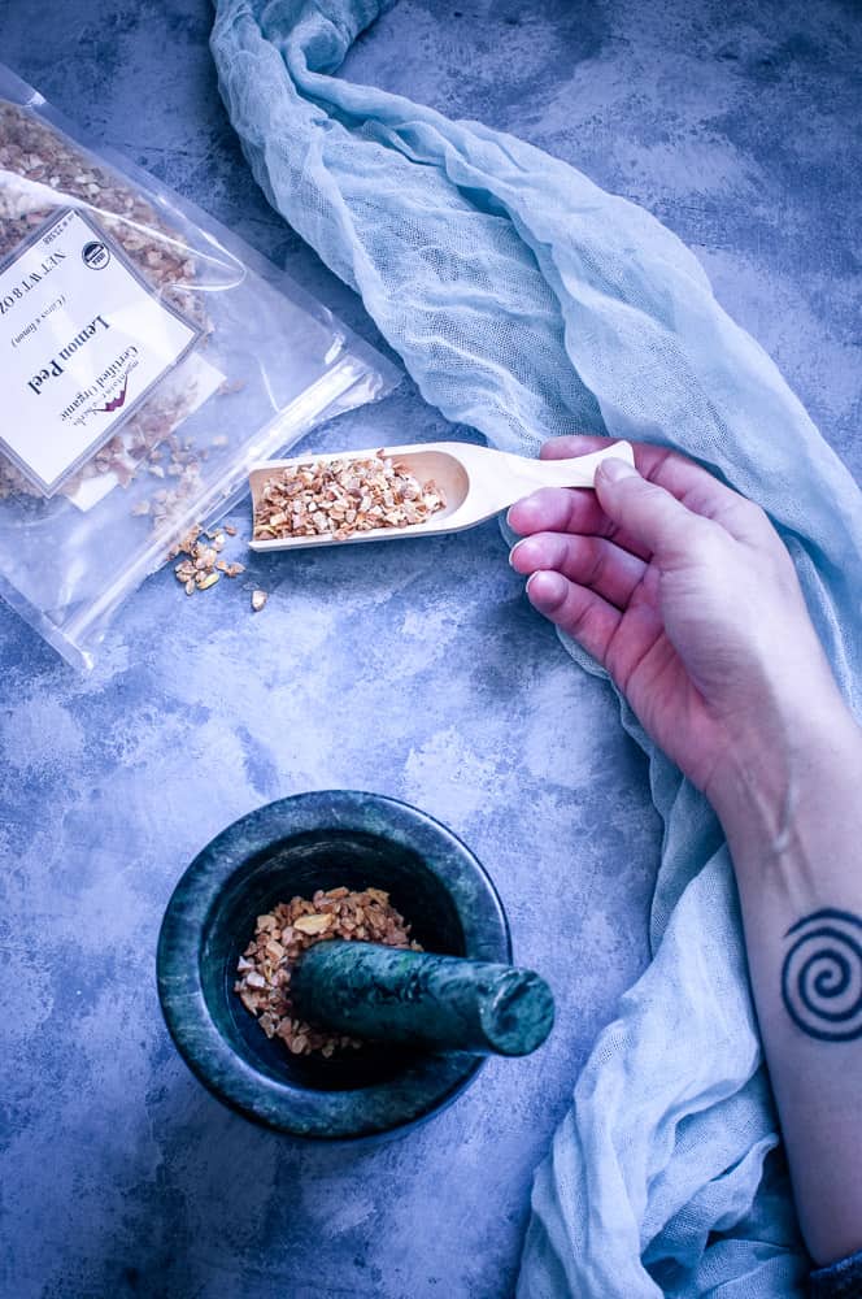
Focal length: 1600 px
true distance the wooden scoop seen at (456, 478) to the green marble pestle seen at (421, 999)	21.6 centimeters
distance camera to the green marble pestle	45.1 centimeters
the green marble mortar depth from viewpoint	53.6 centimeters
the spot at (561, 655) → the green marble mortar seen at (305, 868) length	13.2 centimeters
Euclidean the spot at (560, 955)–the spot at (749, 900)	7.2 centimeters
the wooden scoop camera distance	59.4 centimeters
the spot at (749, 900) depth from viewpoint	55.6 centimeters
viewer distance to the spot at (500, 207)	61.5 centimeters
